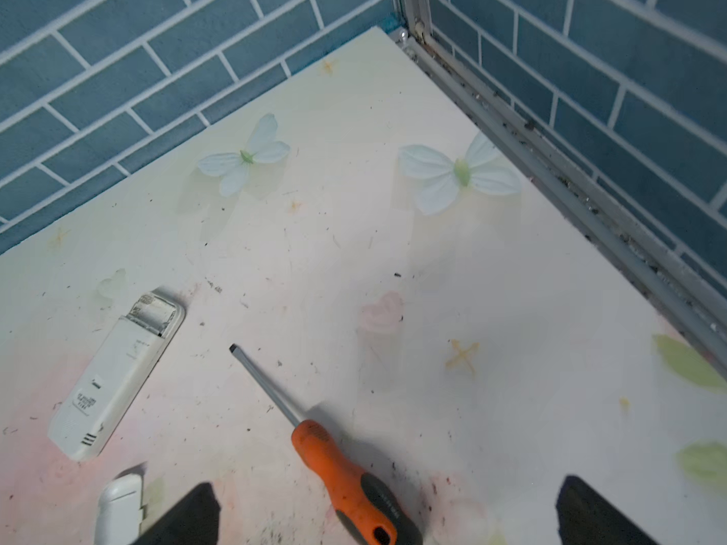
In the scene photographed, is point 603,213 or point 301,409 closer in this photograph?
point 301,409

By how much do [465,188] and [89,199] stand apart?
500 mm

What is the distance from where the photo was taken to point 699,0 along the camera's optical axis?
18.0cm

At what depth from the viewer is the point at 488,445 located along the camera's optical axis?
0.202m

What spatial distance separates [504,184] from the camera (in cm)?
28.7

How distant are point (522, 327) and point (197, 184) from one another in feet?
1.215

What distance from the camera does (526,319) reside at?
0.757 ft

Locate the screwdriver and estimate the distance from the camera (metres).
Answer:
[356,494], 0.185 metres

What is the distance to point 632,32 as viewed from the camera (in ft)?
0.725

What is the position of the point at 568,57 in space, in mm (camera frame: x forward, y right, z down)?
(279, 164, -159)

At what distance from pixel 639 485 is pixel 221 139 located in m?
0.489

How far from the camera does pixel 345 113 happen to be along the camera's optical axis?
15.44 inches

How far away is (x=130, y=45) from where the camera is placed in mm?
406

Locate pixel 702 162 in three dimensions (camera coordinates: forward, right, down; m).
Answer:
(0.211, 0.213, -0.065)

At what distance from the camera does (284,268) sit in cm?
31.6

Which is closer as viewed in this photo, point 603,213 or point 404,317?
point 404,317

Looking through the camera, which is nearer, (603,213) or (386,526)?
(386,526)

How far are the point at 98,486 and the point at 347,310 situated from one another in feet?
0.767
